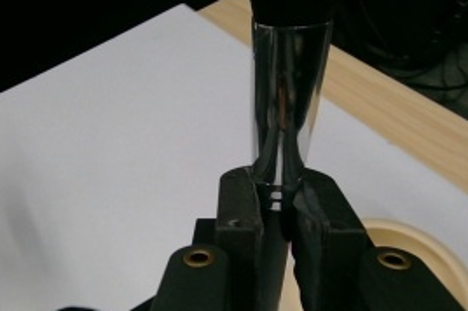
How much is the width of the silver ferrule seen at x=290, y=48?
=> roughly 1.3 centimeters
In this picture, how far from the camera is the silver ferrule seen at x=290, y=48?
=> roughly 7.1 centimeters
